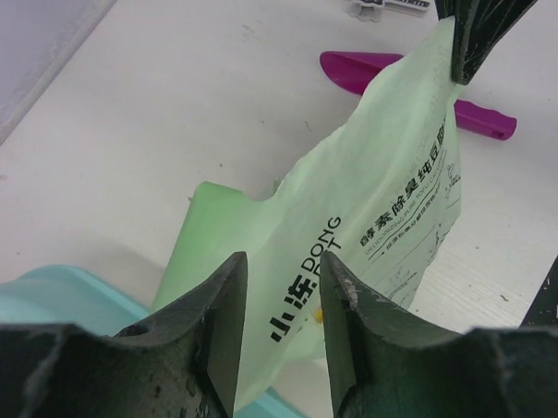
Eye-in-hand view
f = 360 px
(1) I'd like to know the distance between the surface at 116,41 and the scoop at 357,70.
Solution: Close to 37.7 cm.
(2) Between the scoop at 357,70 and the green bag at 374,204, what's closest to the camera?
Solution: Pretty sure it's the green bag.
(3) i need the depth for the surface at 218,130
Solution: 47.6 cm, roughly.
